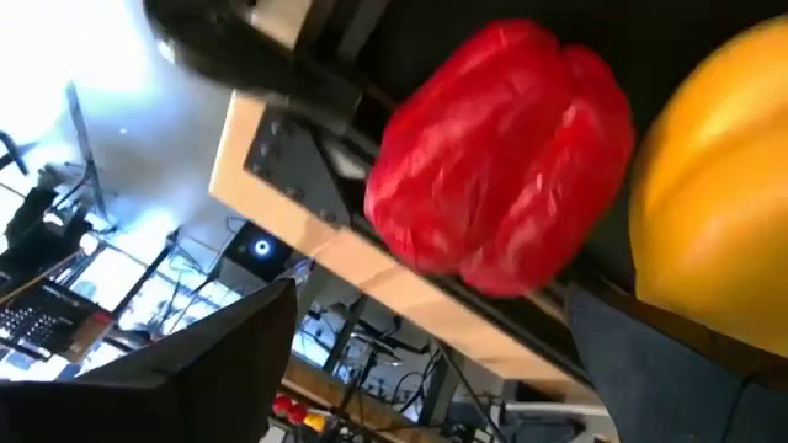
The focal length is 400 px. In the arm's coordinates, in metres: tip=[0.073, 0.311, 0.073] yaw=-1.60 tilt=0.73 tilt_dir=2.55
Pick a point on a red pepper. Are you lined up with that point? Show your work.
Red pepper: at (504, 158)
Spot straight below the gripper: (448, 263)
Offset right in the picture ≈ 0.004 m
Offset up in the picture ≈ 0.028 m
Picture right, in the arm's axes = (cos(yaw), sin(yaw)) = (cos(-1.60), sin(-1.60)) = (-0.029, -1.000)
Picture up, in the arm's axes = (-sin(yaw), cos(yaw)) = (1.000, -0.029)
Move = offset right × picture right + offset up × picture up = 0.004 × (-0.029, -1.000) + 0.028 × (1.000, -0.029) = (0.028, -0.005) m
Goal = tip + move = (0.073, 0.311) + (0.028, -0.005) = (0.101, 0.306) m
Length of the move = √(0.028² + (-0.005)²) = 0.028 m
Lined up (within 0.02 m)? 0.028 ≥ 0.02, so no
